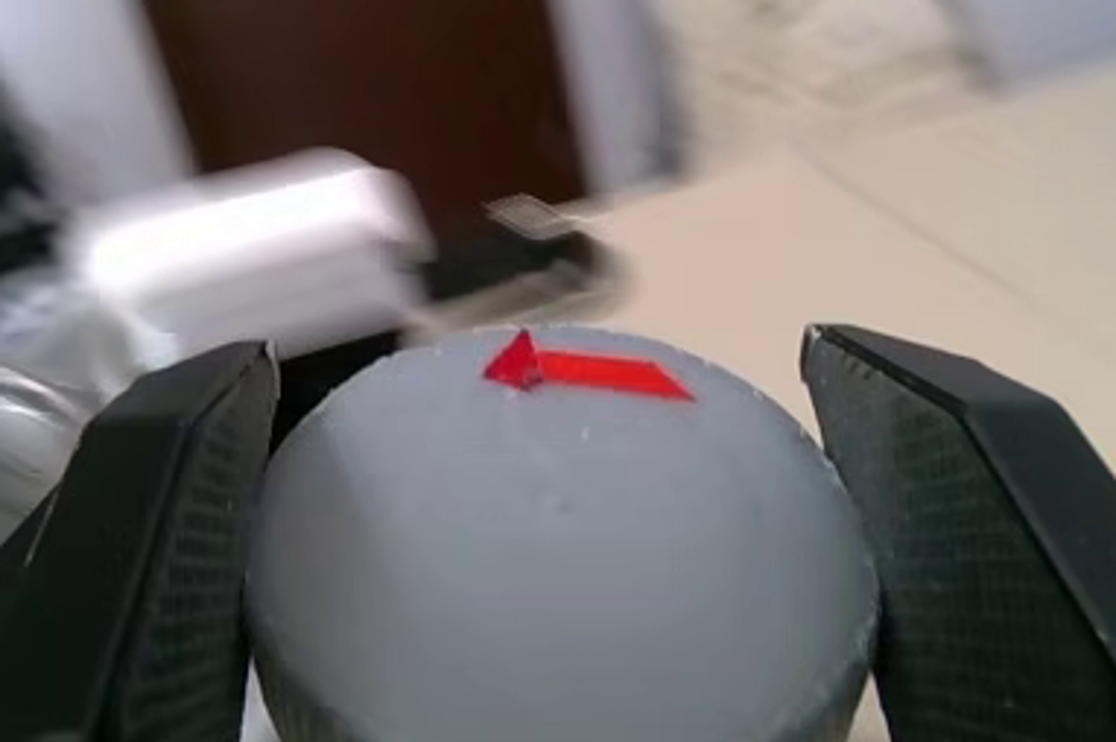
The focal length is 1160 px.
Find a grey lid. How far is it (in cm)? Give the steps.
Pixel: (568, 620)
Opposite edges: (256, 546), (866, 668)
Apparent size = sqrt((866 - 256)^2 + (668 - 546)^2) = 622 px
True size: about 4.4 cm
Depth = focal length * true size / apparent size = 1160 * 4.4 / 622 = 8.2 cm
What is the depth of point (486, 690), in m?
0.074
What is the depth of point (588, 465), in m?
0.087
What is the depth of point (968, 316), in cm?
50.1
